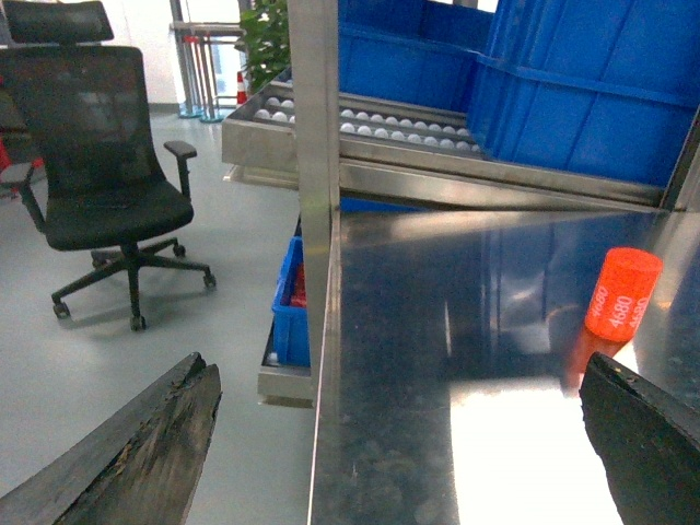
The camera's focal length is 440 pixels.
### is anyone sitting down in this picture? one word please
no

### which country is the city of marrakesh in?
marrakesh is in morocco.

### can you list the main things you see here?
office chair, orange cylinder, dark table, metal frame, blue bins, plant, gripper fingers

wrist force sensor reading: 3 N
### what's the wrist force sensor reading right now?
3 N

### Can you tell me which is farther away, the spot at (642,71) or the capacitor at (623,293)?
spot at (642,71)

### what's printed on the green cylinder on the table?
the cylinder is actually orange, and it has 4680 printed on it.

